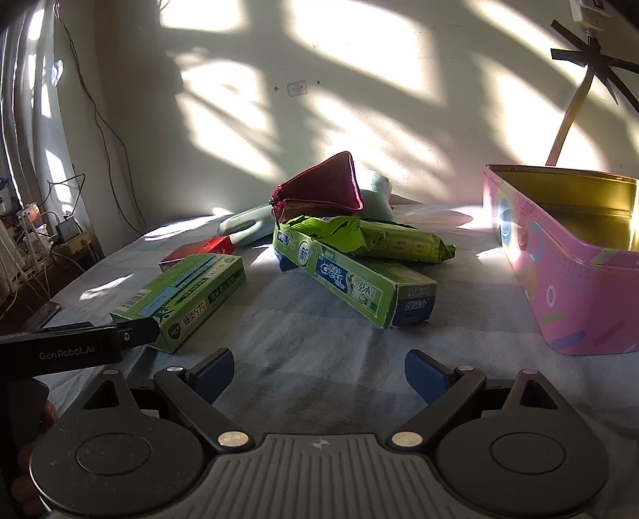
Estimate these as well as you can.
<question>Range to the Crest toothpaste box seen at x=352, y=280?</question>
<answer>20.4 cm</answer>
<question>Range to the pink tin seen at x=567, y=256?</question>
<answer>12.0 cm</answer>
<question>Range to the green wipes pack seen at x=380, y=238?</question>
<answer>19.8 cm</answer>
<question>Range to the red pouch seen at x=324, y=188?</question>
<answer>22.5 cm</answer>
